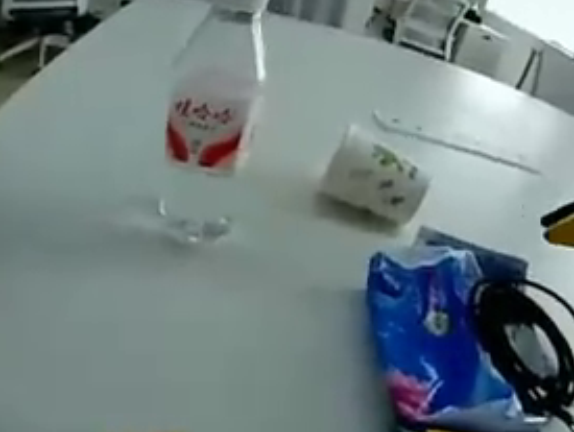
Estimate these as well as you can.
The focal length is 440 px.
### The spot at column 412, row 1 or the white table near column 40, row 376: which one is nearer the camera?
The white table near column 40, row 376 is closer to the camera.

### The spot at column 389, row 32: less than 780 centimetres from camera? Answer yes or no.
Yes

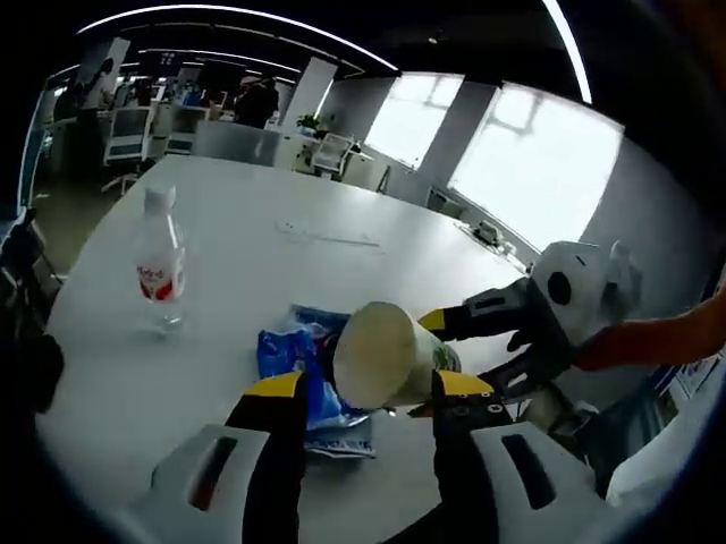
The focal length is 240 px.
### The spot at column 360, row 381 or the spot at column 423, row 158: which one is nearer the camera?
The spot at column 360, row 381 is closer to the camera.

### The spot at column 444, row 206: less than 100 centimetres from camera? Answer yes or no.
No

